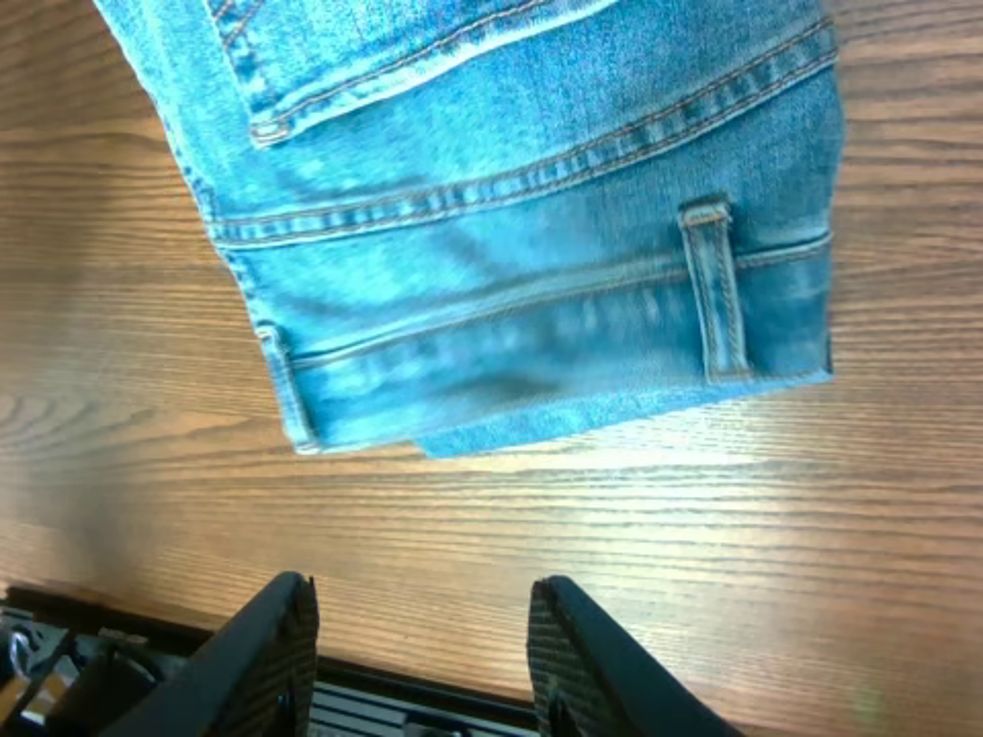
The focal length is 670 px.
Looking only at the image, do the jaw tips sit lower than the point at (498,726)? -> no
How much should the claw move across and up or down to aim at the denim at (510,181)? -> right 1.3 in, up 1.2 in
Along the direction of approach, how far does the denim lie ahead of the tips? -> roughly 7.4 in
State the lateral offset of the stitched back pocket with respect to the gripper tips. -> left 1.4 in
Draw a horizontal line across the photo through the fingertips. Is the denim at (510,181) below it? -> no
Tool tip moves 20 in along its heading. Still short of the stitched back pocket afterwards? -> no
